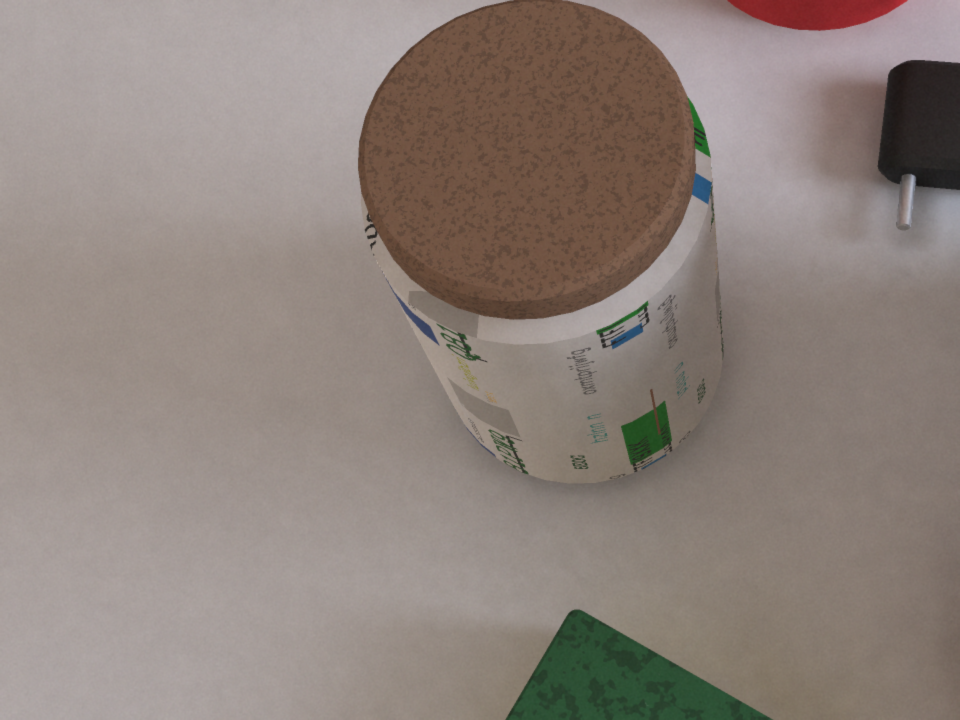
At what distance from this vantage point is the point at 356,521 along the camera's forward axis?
0.510 meters

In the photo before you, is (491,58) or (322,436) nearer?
(491,58)

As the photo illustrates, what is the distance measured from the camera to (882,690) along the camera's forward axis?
1.535 feet

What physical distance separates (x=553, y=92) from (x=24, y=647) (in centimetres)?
24.9

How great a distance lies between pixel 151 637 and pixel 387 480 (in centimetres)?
8.5

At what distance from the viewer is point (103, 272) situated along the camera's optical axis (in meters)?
0.555

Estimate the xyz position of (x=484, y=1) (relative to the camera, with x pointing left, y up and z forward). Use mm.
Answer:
(-2, 121, 568)

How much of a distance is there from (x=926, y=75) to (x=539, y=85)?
6.82 inches

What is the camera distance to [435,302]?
15.55 inches

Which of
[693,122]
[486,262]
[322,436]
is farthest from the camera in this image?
[322,436]

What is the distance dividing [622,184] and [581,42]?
39mm

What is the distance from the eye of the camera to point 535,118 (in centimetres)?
38.9

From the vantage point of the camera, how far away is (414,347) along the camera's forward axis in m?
0.527

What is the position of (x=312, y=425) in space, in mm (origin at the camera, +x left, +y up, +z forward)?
(52, -20, 523)

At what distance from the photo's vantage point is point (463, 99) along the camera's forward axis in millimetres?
394

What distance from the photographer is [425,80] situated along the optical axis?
397mm

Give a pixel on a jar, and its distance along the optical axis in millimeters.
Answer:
(550,234), 378 millimeters

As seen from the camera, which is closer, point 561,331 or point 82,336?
point 561,331
